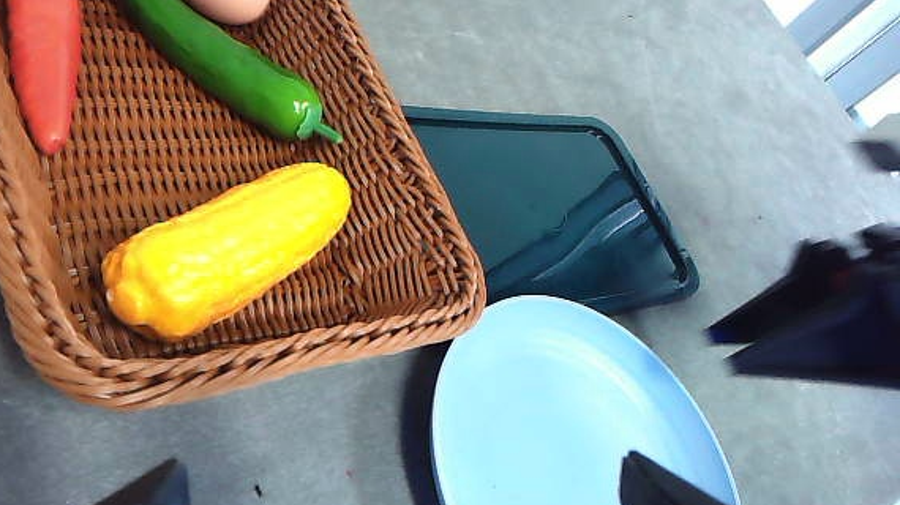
Which way should a wrist camera swing, left or right, to re-center its view from the red-orange carrot to the corn? right
After turning the picture upside down, would the corn end up nearer the top edge than the green pepper at (207, 49)? yes
If the green pepper at (207, 49) got shoved toward the red-orange carrot, would it move to the right from the camera's view? no
